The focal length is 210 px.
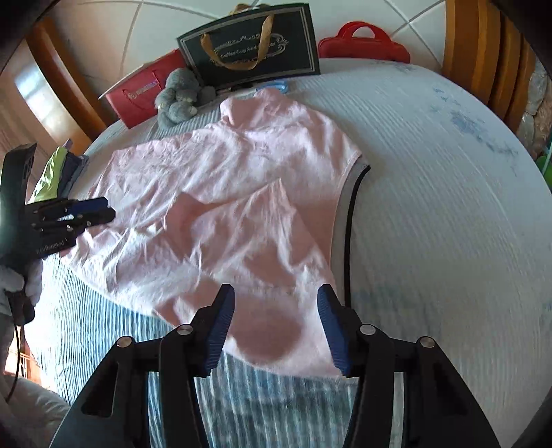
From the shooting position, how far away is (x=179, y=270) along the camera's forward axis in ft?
0.626

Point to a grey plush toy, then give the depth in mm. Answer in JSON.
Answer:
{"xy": [177, 100], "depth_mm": 338}

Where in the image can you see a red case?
[362,45]

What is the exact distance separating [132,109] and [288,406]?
679mm

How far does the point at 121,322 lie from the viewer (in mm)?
188

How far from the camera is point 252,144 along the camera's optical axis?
26.6cm

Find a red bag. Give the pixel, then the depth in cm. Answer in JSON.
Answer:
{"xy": [137, 96], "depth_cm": 37.3}

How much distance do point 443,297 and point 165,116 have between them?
52.6 cm

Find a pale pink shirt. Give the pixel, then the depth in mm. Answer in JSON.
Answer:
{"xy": [224, 192], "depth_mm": 234}

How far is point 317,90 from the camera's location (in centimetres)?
32.0

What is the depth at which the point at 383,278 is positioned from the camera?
158 mm

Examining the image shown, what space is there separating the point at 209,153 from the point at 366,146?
21.4cm

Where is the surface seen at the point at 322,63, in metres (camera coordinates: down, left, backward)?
(-0.426, -0.120, -0.396)

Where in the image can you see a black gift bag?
[255,45]

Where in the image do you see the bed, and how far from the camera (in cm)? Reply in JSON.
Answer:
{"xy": [431, 206], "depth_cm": 17.5}

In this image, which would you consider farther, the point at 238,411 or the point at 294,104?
the point at 294,104

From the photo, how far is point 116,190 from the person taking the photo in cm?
31.2

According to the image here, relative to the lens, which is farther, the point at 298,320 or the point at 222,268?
the point at 222,268

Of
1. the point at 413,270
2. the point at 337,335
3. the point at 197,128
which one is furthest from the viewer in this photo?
the point at 197,128

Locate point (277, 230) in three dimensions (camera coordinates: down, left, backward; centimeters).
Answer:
(-0.3, -0.2, -17.7)

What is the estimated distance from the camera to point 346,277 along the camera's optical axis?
0.540ft

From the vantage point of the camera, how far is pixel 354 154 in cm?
21.3

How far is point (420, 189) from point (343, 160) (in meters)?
0.092
